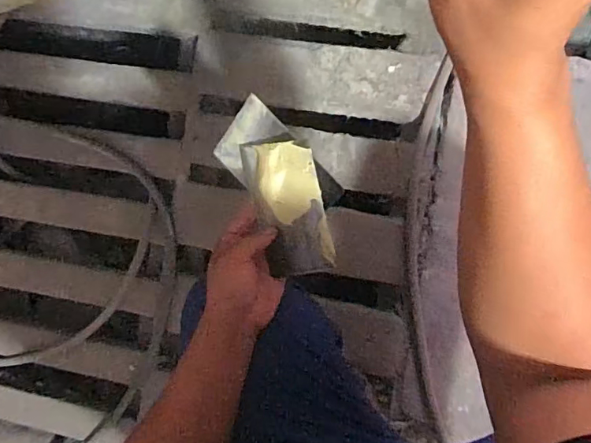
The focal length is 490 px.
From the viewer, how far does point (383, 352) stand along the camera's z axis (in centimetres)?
83.6

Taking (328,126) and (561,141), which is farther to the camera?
(328,126)

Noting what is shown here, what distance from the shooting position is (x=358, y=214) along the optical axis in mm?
835

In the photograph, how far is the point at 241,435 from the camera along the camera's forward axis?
48.1 cm

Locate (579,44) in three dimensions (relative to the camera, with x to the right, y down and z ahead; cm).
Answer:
(57.2, -35.6, 99.1)

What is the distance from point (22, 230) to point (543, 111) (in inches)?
44.75

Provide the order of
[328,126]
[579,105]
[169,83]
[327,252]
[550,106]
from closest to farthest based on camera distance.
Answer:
[550,106], [327,252], [579,105], [169,83], [328,126]

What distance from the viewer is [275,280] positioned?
1.664 ft

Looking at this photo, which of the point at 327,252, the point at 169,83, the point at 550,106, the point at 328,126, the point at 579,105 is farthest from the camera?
the point at 328,126

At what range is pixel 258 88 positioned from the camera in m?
0.84

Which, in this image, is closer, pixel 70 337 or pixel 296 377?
pixel 296 377

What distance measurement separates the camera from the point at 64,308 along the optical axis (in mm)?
910

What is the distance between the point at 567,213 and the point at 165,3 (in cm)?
81.9

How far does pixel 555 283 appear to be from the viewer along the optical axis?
27.5 cm

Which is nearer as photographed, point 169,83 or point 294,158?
point 294,158

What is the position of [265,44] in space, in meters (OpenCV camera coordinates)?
(-0.051, -0.296, 0.823)

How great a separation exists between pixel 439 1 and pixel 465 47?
2.4cm

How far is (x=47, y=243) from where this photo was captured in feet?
3.58

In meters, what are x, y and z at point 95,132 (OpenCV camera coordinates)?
(-0.370, -0.164, 0.911)

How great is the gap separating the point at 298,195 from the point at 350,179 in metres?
0.37

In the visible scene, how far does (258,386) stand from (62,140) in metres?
0.65

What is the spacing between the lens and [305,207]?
1.587 ft

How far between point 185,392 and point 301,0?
68.7cm
